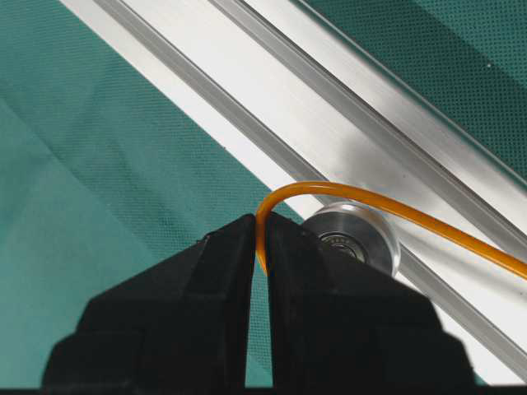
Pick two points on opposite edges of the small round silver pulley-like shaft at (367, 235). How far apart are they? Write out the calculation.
True size ~ 2.9 cm
Endpoints: (316, 212), (400, 251)
Size in pixels = sqrt((400 - 316)**2 + (251 - 212)**2) = 93 px
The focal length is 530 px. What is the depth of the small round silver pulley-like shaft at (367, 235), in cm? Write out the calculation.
Depth = focal length * true size / size in pixels = 530 * 2.9 / 93 = 16.5 cm
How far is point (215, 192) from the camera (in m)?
0.247
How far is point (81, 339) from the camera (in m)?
0.071
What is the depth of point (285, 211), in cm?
23.0
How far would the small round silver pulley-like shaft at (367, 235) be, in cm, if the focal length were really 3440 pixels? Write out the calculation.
Depth = focal length * true size / size in pixels = 3440 * 2.9 / 93 = 107.3 cm
